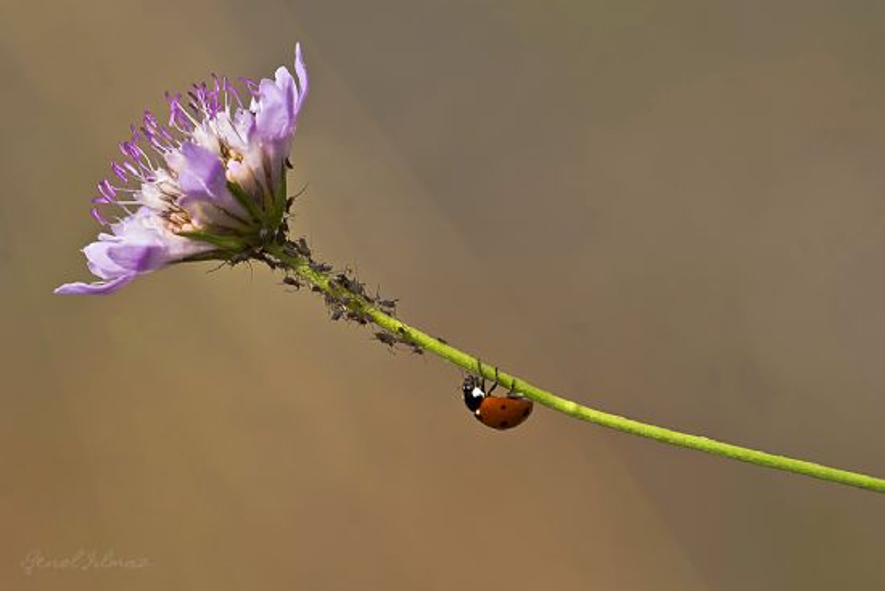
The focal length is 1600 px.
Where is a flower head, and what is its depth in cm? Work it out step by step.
Location: (197, 181)
Endpoints: (55, 290), (306, 78)
Span in pixels = √((306 − 55)² + (290 − 78)²) = 329 px
Real span ≈ 2.8 cm
Depth = focal length × real span / span in pixels = 1600 × 2.8 / 329 = 13.6 cm
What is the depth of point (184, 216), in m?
0.136
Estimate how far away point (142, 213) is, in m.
0.138
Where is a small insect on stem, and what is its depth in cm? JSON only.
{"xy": [494, 405], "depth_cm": 14.7}
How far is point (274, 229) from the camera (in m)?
0.135
